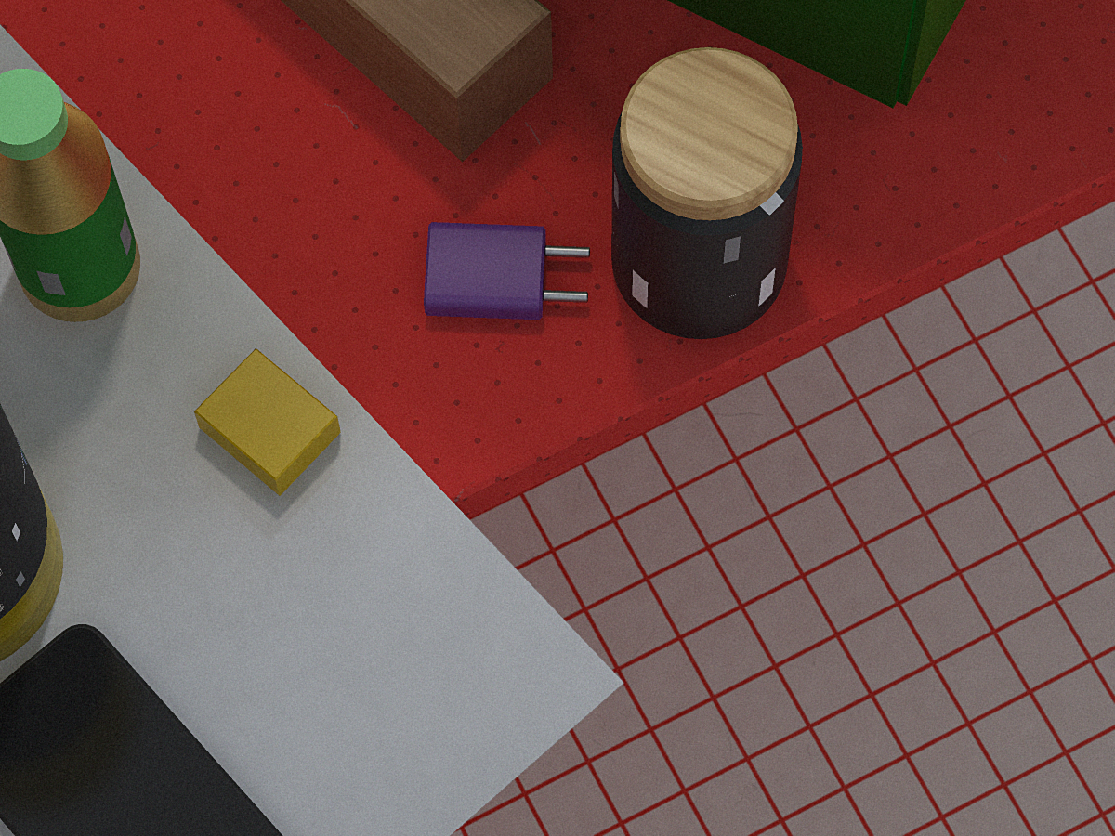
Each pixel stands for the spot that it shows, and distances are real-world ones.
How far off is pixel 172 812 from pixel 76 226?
22.0 centimetres

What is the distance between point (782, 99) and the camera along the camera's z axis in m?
1.200

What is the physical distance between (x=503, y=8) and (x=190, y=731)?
0.992ft

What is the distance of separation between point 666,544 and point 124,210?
780 millimetres

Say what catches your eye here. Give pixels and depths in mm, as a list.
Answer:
- block (268, 422): 1274 mm
- charger (491, 271): 1299 mm

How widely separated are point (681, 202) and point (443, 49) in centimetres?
14.4

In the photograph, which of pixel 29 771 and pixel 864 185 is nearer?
pixel 29 771

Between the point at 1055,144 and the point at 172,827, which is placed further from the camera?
the point at 1055,144

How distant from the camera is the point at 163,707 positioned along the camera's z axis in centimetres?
124.6

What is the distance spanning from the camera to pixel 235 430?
4.175 feet

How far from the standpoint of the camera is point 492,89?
4.266ft

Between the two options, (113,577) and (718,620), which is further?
(718,620)

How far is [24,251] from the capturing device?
1249 millimetres

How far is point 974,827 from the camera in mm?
1941

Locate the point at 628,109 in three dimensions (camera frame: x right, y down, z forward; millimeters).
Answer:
(26, -111, 1200)

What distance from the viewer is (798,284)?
1312mm

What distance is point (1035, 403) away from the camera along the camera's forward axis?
2.033 metres

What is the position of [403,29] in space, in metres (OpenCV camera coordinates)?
(-0.059, -0.150, 1.286)
